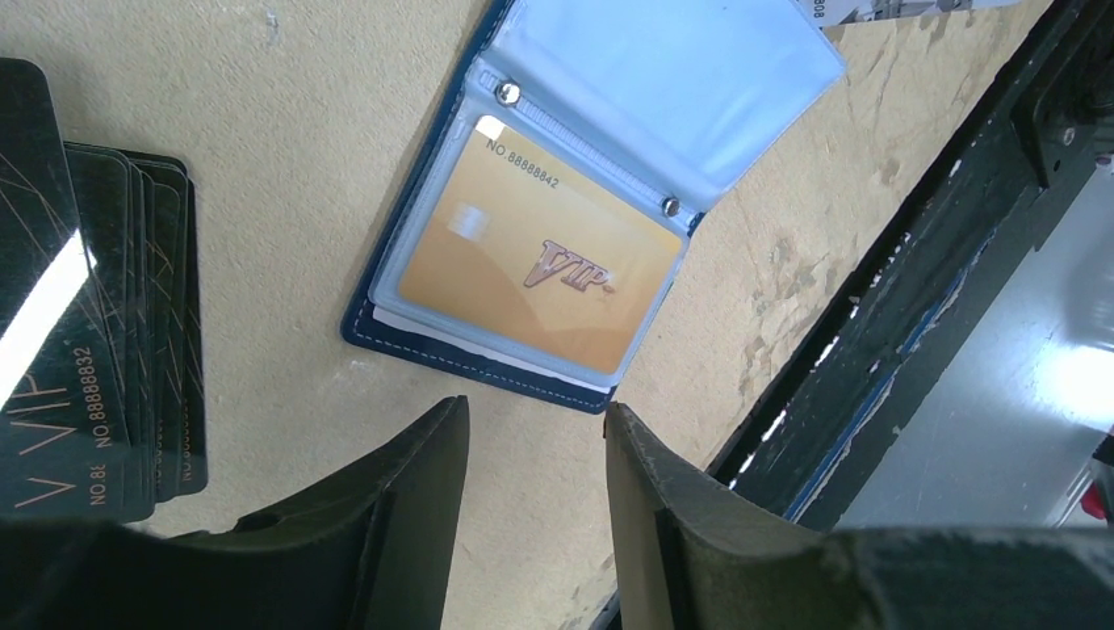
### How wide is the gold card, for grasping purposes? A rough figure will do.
0.05 metres.

